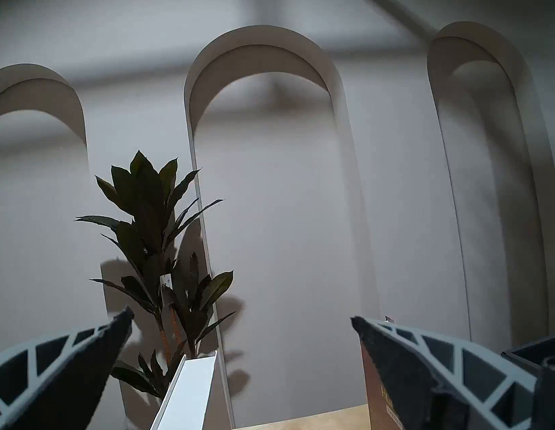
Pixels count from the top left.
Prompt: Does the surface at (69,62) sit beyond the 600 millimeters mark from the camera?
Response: Yes

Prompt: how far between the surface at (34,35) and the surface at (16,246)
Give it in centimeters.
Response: About 111.2 centimeters

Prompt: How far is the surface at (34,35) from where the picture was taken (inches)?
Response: About 57.1 inches

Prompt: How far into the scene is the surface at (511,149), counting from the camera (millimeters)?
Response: About 2002 millimeters

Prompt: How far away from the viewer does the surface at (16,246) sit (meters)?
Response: About 1.523 meters

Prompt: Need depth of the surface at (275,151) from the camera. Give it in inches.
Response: About 70.2 inches

